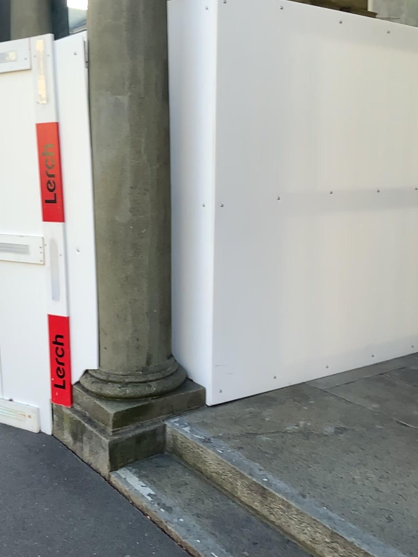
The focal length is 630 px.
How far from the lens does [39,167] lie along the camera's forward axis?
3246 mm

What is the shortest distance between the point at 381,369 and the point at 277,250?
3.90 feet

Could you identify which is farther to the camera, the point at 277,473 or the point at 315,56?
the point at 315,56

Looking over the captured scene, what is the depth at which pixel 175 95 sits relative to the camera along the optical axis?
3.33 metres

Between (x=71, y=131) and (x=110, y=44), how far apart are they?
0.46 metres

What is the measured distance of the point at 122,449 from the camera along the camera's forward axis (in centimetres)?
310

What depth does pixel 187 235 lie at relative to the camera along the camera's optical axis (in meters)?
3.39

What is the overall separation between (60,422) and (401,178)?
255cm

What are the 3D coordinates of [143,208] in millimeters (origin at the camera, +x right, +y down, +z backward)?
(-323, -342, -3089)

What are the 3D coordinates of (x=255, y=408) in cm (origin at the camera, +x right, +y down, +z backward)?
(25, 68, -336)

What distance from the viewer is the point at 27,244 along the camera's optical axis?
342cm

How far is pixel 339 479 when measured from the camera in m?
2.62

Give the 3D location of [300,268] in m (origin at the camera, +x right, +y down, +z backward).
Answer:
(0.51, -0.06, -3.55)

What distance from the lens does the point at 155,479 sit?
2.95 meters

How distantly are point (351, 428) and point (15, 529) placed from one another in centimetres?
160

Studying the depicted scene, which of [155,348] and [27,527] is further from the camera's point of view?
[155,348]

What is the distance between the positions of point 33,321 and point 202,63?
1.66 m

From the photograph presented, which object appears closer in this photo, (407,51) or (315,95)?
(315,95)

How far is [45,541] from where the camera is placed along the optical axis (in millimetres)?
2552

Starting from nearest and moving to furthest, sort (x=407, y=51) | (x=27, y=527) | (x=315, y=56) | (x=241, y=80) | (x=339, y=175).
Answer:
(x=27, y=527) < (x=241, y=80) < (x=315, y=56) < (x=339, y=175) < (x=407, y=51)

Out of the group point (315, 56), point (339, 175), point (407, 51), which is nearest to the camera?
point (315, 56)

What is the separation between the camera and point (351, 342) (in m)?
3.97

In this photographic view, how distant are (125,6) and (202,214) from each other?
1.05 meters
